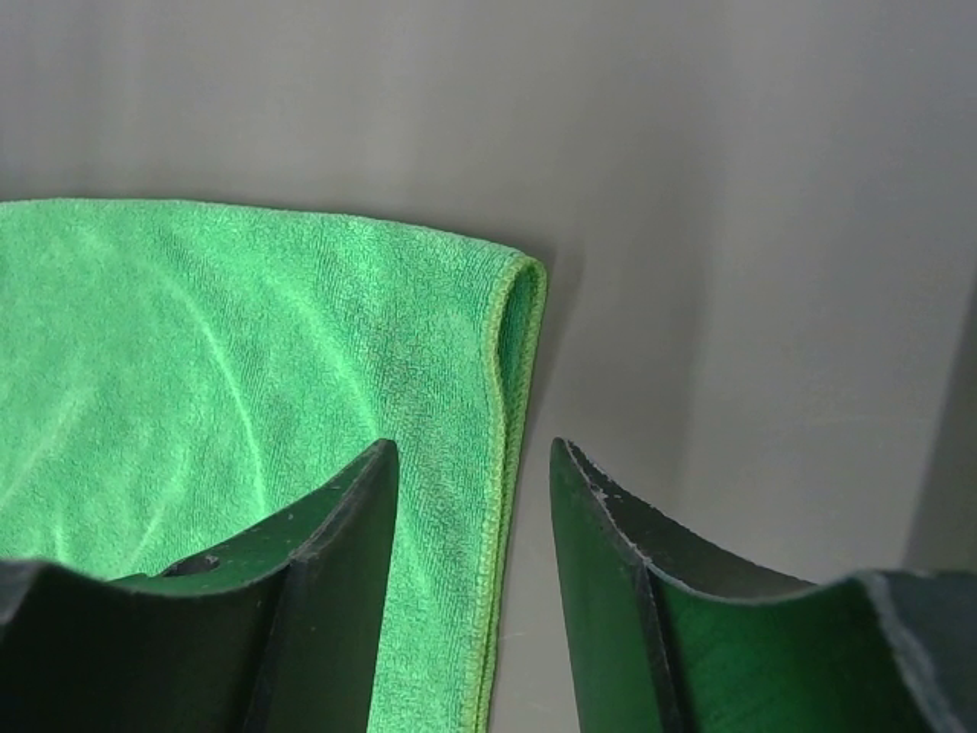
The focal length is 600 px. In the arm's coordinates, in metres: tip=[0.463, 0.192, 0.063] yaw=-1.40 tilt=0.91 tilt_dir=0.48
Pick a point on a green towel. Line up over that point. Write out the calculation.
Green towel: at (205, 355)
Where the gripper would land: (523, 434)
Offset right in the image ≈ -0.128 m
Offset up in the image ≈ 0.024 m
Image right, in the arm's axes = (cos(yaw), sin(yaw)) = (cos(-1.40), sin(-1.40)) = (0.170, -0.985)
Image up, in the arm's axes = (-sin(yaw), cos(yaw)) = (0.985, 0.170)
Move = offset right * image right + offset up * image up = -0.128 * (0.170, -0.985) + 0.024 * (0.985, 0.170) = (0.002, 0.130) m
Target = tip + move = (0.463, 0.192) + (0.002, 0.130) = (0.465, 0.322) m
Distance to move = sqrt(0.002^2 + 0.130^2) = 0.130 m
Lined up to begin with (within 0.02 m)? 0.130 >= 0.02, so no
